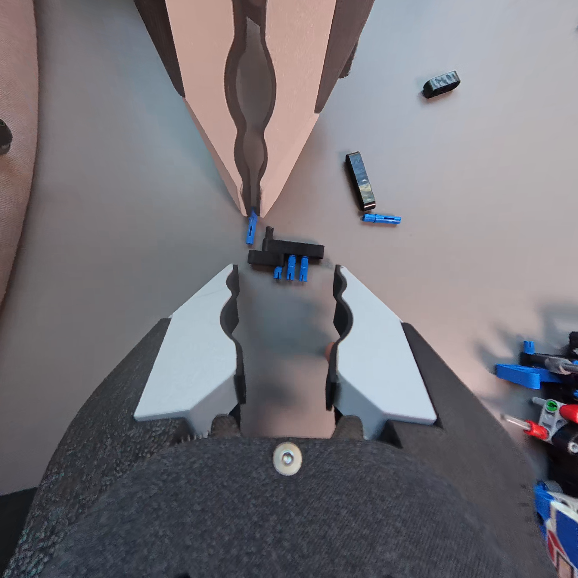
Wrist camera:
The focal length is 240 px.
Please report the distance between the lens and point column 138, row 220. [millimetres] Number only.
157

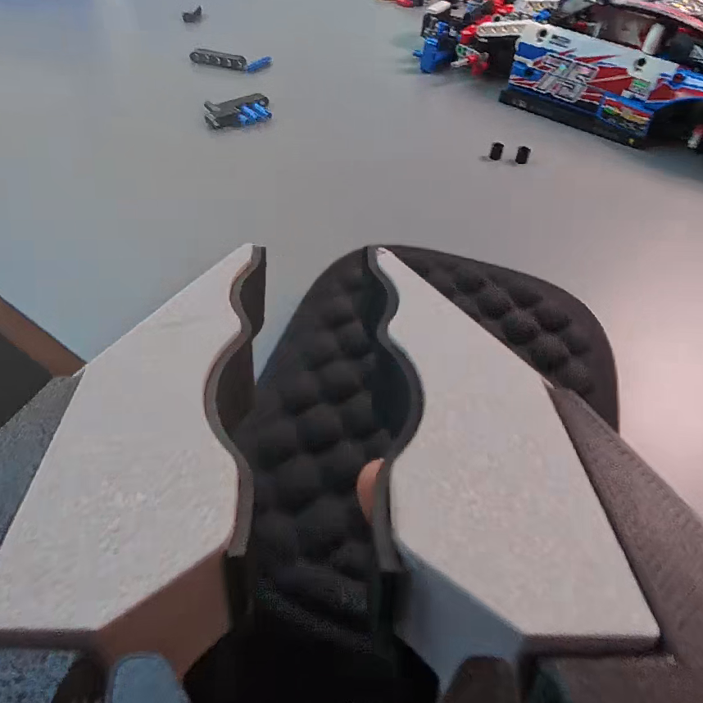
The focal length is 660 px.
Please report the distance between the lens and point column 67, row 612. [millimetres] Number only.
65

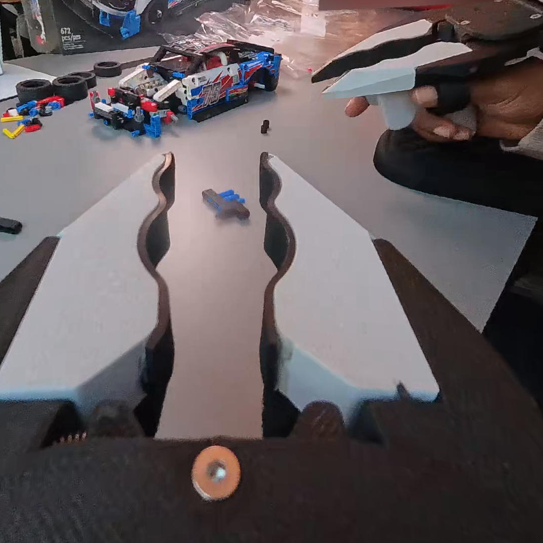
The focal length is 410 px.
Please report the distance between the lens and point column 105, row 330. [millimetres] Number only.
72

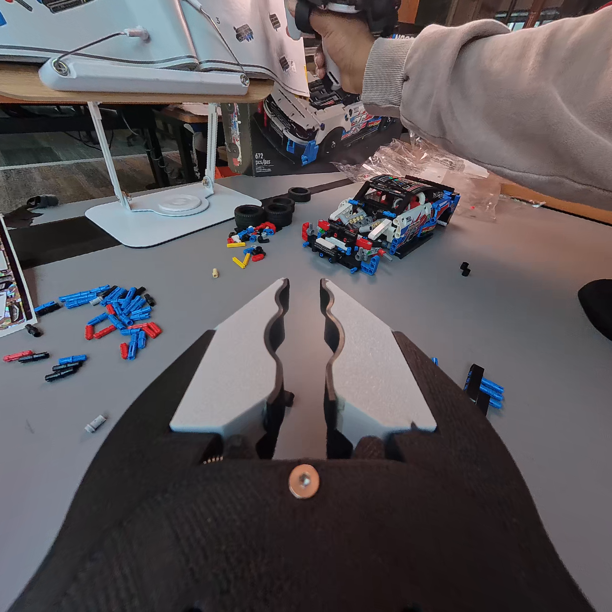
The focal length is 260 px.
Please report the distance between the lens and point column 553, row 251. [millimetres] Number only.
386

